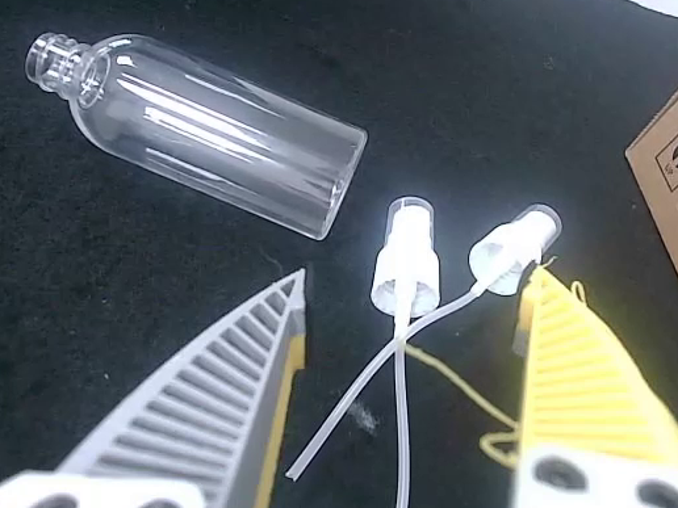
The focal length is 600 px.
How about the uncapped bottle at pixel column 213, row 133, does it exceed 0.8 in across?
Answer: yes
